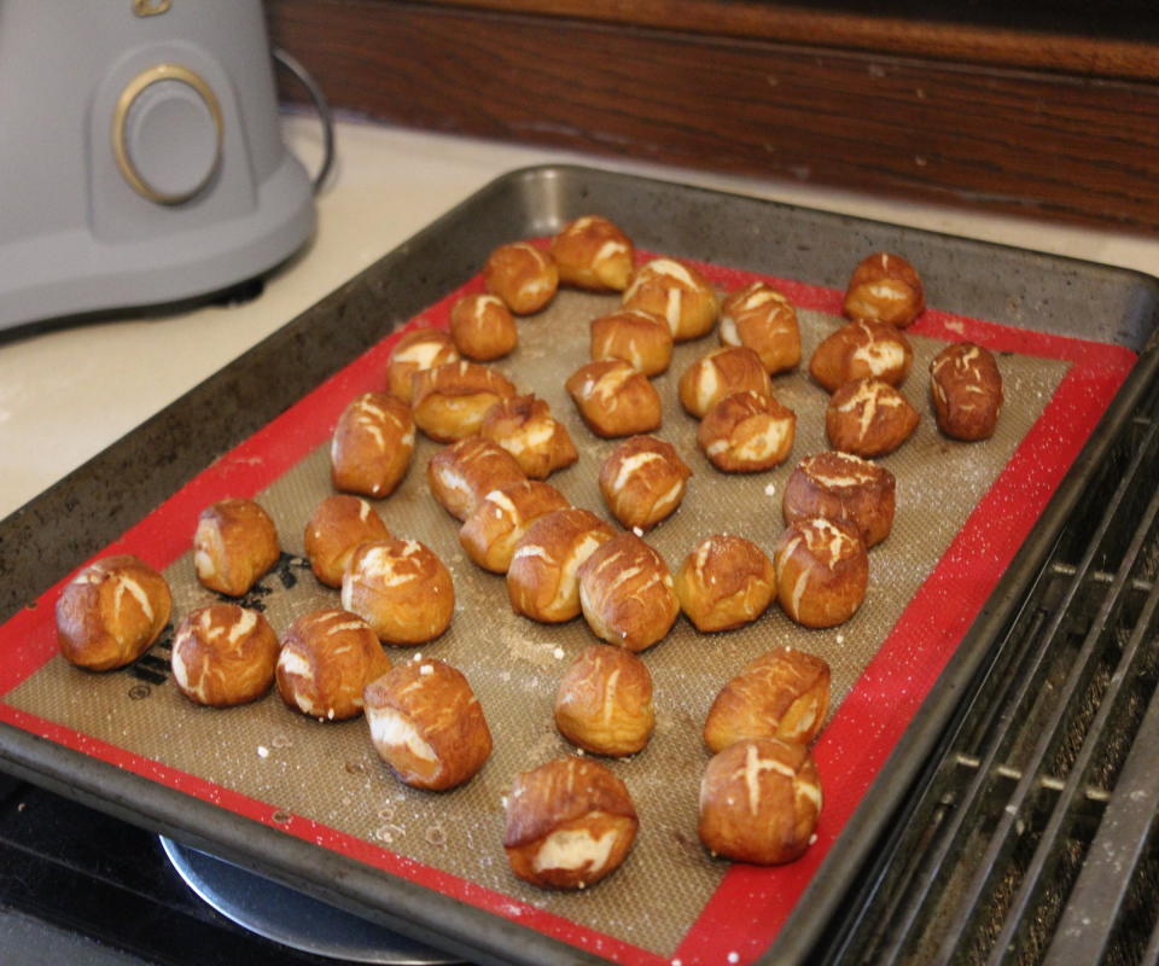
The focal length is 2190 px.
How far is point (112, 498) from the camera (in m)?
0.746
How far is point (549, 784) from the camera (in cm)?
61.3
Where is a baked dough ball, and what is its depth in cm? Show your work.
Position in the image: (568, 824)
Edge pixels: (512, 871), (619, 780)
Size in pixels = sqrt((619 - 512)**2 + (871 - 780)**2) = 140 px
True size ~ 3.9 cm
Distance from the camera = focal length * true size / size in pixels = 2190 * 3.9 / 140 = 61.0 cm
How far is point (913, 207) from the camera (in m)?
0.899
